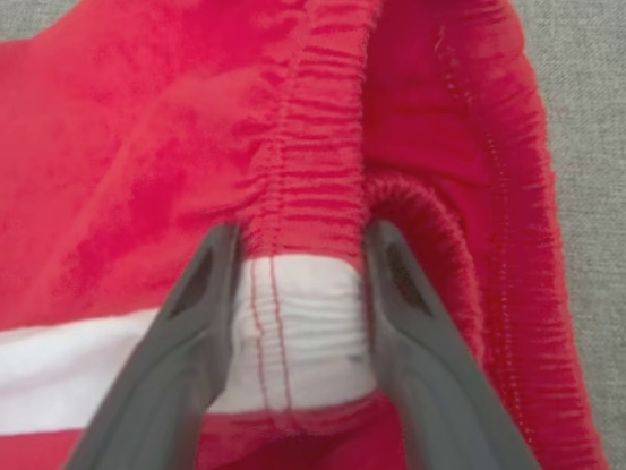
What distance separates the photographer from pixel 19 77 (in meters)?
0.159

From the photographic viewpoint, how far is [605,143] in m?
0.137

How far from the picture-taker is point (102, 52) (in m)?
0.153

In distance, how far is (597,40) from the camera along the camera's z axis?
146 mm

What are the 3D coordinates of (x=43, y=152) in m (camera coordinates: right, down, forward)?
(-0.074, -0.023, 0.151)

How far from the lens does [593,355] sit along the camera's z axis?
0.406 feet

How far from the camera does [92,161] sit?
5.83 inches

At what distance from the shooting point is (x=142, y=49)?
150 millimetres

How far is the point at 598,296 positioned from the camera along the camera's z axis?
12.7 centimetres

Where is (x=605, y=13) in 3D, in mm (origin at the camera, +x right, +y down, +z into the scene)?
(82, -62, 149)
